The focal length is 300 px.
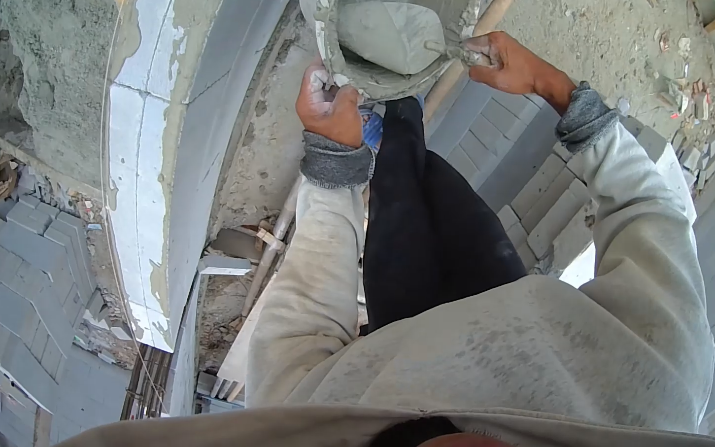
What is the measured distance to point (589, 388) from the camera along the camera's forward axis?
0.474 feet

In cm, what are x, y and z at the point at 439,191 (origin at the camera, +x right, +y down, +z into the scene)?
(16.4, -6.4, 59.1)

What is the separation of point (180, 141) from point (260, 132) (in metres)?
0.84

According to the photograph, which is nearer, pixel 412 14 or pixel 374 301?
pixel 412 14

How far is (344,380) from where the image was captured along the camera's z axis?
0.26m

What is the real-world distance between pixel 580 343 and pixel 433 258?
345 millimetres

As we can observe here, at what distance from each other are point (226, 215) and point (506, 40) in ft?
4.64

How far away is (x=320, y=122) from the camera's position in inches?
12.28

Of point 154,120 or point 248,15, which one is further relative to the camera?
point 248,15

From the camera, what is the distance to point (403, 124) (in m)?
0.74

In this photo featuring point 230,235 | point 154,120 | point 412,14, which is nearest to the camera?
point 412,14

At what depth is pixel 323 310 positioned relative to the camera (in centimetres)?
34.2

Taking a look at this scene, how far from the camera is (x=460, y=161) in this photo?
1.06 meters

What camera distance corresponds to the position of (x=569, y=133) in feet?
0.93

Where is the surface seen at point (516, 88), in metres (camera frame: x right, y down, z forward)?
(0.182, -0.160, 0.295)

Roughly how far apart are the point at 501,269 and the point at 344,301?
0.28m

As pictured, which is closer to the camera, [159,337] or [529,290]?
[529,290]

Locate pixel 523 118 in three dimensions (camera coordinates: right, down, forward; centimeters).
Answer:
(52.2, -33.9, 82.1)

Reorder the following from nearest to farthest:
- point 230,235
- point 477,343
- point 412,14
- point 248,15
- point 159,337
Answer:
point 477,343 → point 412,14 → point 248,15 → point 159,337 → point 230,235

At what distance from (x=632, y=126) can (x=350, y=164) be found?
1.992 ft

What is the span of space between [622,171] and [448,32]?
301 millimetres

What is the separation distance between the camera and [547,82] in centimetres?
27.5

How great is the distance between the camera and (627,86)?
1.12m
